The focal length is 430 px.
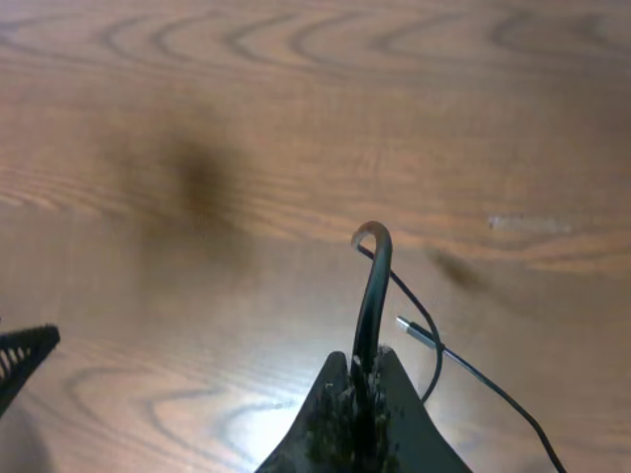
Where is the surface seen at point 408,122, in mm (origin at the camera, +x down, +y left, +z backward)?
(-130, -107, -481)

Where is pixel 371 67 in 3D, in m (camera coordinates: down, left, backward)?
(-0.202, -0.067, -0.504)

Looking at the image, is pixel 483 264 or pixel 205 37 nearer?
pixel 483 264

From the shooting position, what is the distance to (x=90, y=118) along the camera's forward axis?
609 mm

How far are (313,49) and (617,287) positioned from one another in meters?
0.433

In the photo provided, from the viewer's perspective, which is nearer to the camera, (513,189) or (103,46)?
(513,189)

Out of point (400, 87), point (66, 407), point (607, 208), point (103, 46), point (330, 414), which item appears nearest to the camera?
point (330, 414)

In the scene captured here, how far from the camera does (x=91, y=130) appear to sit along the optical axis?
0.605 m

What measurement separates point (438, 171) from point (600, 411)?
0.942ft

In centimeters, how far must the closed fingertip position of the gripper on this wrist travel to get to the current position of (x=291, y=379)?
40.2

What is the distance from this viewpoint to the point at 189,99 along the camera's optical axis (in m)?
0.568

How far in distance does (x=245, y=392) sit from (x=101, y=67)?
0.484 meters

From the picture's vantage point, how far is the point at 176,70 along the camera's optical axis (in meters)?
0.581

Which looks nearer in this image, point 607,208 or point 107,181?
point 607,208

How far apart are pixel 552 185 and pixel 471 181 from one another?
83 millimetres

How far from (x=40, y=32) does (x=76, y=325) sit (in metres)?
0.438

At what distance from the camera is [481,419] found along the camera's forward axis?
0.414m

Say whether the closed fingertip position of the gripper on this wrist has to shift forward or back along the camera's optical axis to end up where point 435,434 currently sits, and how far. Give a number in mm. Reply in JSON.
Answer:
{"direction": "back", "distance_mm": 37}

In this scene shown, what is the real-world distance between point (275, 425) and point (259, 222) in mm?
228

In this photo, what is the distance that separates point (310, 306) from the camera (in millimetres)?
481

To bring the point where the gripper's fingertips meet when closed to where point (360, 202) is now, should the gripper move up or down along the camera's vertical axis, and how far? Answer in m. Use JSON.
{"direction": "up", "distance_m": 0.072}

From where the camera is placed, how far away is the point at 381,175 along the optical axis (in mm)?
481

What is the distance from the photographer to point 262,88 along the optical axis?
21.27 inches

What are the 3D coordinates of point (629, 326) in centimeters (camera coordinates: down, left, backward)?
(8.8, -30.5, -38.8)

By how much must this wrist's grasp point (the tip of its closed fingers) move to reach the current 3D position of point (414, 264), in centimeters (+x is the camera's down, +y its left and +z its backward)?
(-0.4, -10.0, -36.1)

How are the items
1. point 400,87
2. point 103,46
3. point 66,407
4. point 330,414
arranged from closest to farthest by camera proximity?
point 330,414 → point 400,87 → point 66,407 → point 103,46

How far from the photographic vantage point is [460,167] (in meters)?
0.456
